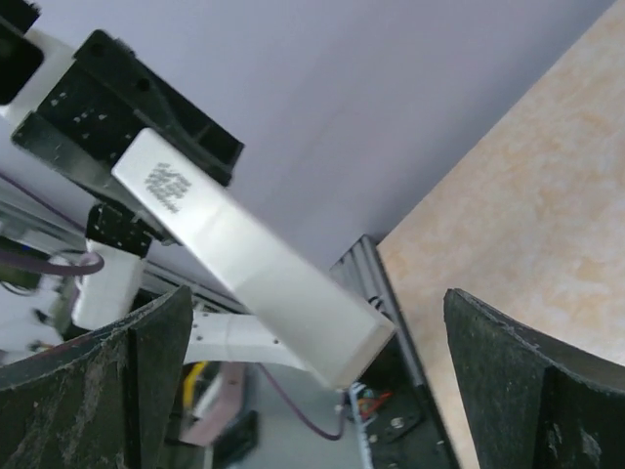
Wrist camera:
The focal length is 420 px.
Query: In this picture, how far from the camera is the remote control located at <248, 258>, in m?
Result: About 0.160 m
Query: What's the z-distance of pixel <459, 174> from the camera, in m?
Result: About 0.713 m
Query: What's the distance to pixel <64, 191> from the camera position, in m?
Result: About 0.751 m
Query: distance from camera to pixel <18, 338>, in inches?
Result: About 120.5 in
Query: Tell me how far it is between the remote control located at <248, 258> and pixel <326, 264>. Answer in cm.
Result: About 74.2 cm
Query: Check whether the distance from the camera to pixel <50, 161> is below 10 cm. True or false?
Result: False
